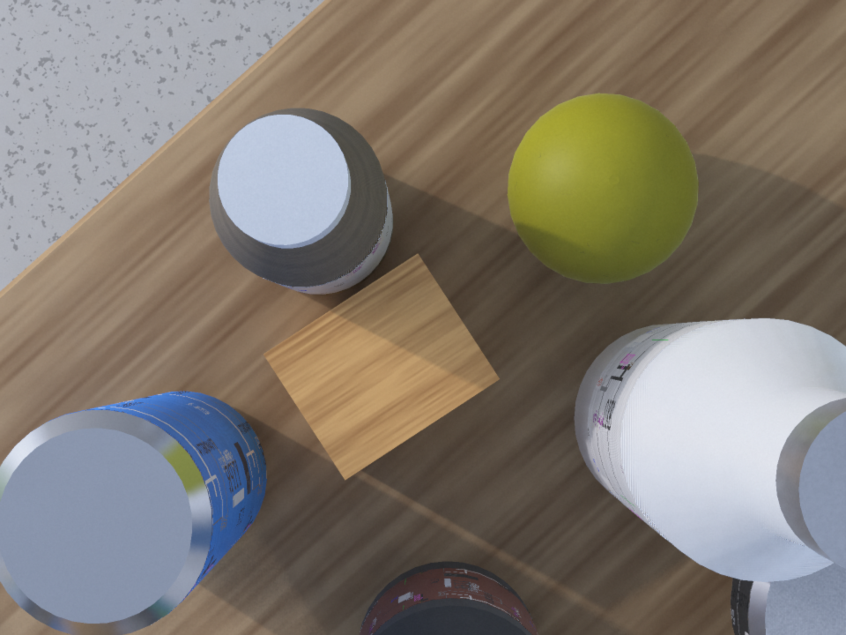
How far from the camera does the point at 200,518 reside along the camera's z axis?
1.171 feet

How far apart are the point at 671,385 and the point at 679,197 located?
0.11 m

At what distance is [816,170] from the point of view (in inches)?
19.31

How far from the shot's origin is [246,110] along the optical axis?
1.610 ft

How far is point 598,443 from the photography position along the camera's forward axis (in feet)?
1.39

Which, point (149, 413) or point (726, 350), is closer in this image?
point (726, 350)

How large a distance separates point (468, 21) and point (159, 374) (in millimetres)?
149

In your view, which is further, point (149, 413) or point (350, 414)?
point (350, 414)

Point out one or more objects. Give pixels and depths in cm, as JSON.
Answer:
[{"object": "ball", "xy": [603, 189], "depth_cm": 43.4}, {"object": "can", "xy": [125, 509], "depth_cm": 35.5}]

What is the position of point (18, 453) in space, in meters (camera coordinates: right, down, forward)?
(-0.094, 0.032, 0.358)

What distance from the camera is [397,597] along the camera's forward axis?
0.45 meters

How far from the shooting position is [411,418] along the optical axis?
0.44 meters

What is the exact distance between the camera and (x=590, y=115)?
44.2 centimetres

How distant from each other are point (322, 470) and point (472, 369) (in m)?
0.07

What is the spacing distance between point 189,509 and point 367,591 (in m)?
0.14

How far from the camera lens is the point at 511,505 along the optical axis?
0.49 m

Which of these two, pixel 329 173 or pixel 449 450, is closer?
pixel 329 173

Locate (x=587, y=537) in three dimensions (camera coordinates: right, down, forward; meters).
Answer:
(0.052, 0.070, 0.489)
